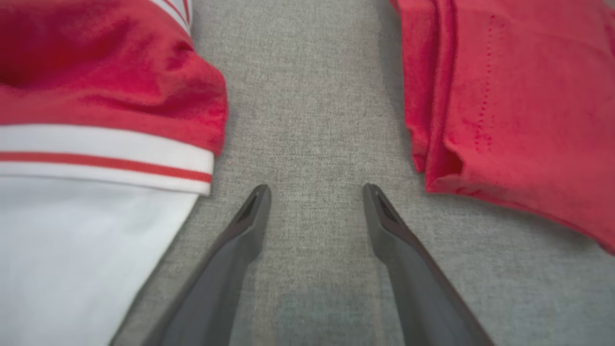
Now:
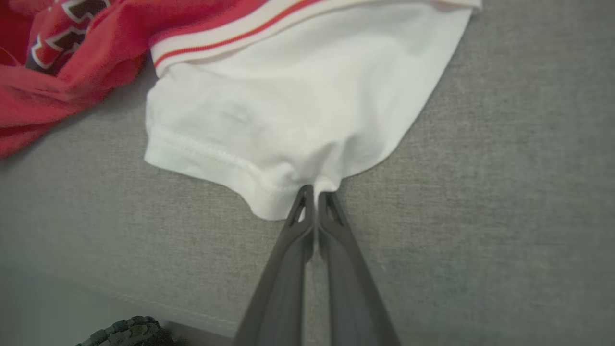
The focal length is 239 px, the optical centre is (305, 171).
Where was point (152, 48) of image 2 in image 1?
out of view
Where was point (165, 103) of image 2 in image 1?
out of view
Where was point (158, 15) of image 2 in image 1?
out of view
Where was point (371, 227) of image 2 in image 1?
out of view
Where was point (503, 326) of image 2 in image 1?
out of view
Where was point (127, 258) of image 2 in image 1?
out of view
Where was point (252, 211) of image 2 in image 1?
out of view
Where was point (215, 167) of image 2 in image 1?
out of view
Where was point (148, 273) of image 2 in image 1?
out of view
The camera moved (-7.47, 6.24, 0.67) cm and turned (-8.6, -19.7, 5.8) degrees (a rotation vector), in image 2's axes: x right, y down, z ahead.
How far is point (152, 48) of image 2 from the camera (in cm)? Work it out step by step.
In image 1: out of view, so can't triangulate
Depth by eye ~ 12.9 cm
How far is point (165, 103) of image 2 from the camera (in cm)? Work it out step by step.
In image 1: out of view, so can't triangulate
Depth by eye ~ 11.7 cm
